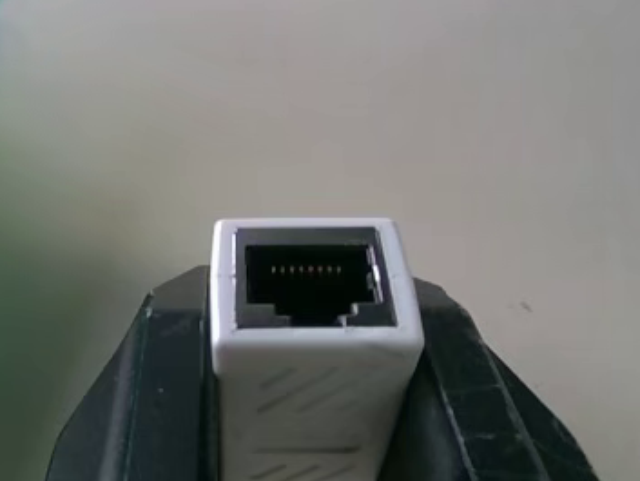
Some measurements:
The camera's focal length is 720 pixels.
Depth reading at the white coupler near (307, 343)? Answer: approx. 0.069m
ok so the point at (153, 420) and the point at (64, 209), which one is further away from the camera in this shot Answer: the point at (64, 209)
what depth is the point at (434, 316) at Answer: approx. 0.076m
What is the distance between the camera and the point at (523, 409)? Answer: approx. 0.068m
I'm checking: the point at (127, 425) further than 0.12m from the camera? Answer: no
How far are the white coupler near (307, 343) and the point at (523, 409) from each other? Answer: approx. 0.020m
